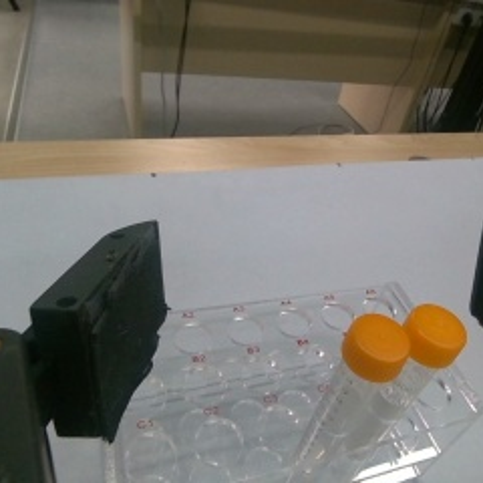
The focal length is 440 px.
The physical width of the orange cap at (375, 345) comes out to 0.8 in.
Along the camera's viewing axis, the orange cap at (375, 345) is 5.5 in out.
